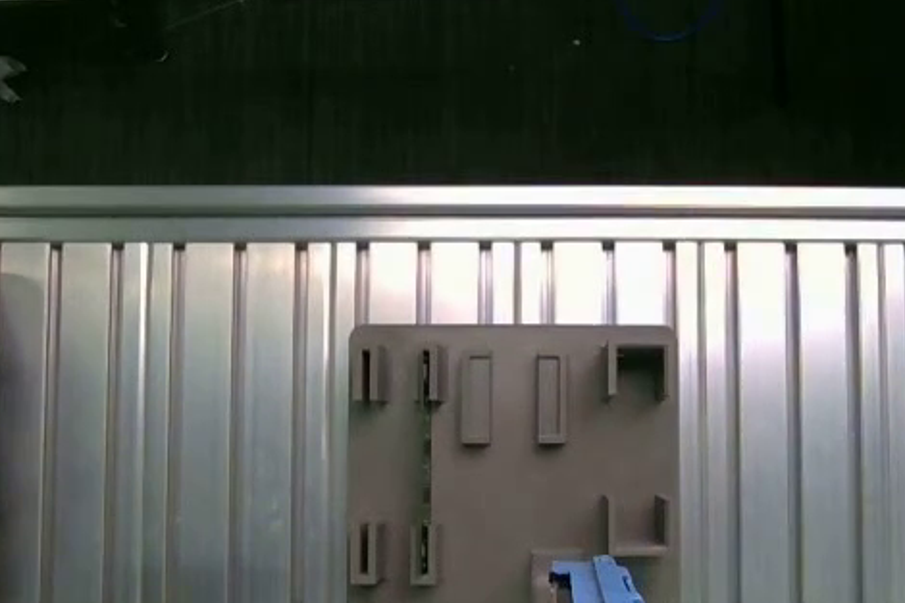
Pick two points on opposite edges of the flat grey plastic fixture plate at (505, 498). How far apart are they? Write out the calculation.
True span ≈ 19.9 cm
Opposite edges: (351, 500), (674, 500)
Span in pixels = 674 − 351 = 323 px
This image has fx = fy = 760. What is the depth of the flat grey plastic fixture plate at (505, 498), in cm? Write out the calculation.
Depth = focal length × true span ÷ span in pixels = 760 × 19.9 ÷ 323 = 46.8 cm
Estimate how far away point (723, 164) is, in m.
1.30
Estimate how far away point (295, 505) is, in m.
0.48
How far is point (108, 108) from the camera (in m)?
1.29
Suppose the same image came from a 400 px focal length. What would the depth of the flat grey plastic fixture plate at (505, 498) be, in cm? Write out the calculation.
Depth = focal length × true span ÷ span in pixels = 400 × 19.9 ÷ 323 = 24.6 cm
